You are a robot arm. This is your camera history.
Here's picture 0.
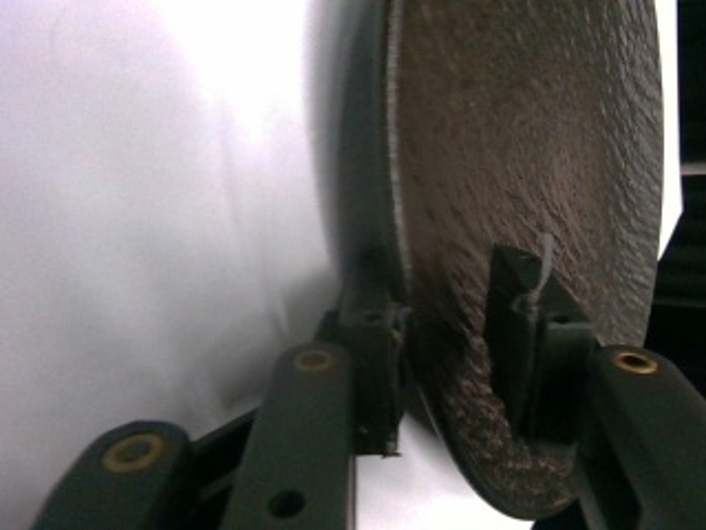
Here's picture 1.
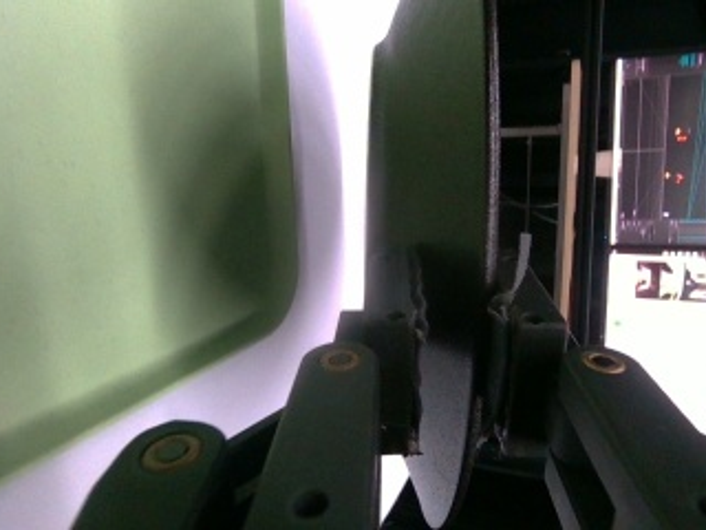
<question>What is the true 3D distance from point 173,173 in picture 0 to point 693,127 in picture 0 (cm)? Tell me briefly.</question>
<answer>I'd say 183 centimetres.</answer>
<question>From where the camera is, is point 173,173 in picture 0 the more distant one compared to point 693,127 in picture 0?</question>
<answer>No</answer>
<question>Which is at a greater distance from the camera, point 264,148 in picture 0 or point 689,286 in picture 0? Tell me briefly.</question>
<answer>Point 689,286 in picture 0.</answer>
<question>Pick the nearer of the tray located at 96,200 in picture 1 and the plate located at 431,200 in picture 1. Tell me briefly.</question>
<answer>the plate</answer>
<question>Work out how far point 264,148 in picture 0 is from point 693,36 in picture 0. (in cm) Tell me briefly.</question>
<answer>My estimate is 182 centimetres.</answer>
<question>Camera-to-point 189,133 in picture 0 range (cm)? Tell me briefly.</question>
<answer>It's 9 centimetres away.</answer>
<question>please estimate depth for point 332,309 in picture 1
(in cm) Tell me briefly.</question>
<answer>It's roughly 33 centimetres from the lens.</answer>
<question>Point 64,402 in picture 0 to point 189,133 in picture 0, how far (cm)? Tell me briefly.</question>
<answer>It comes to 5 centimetres.</answer>
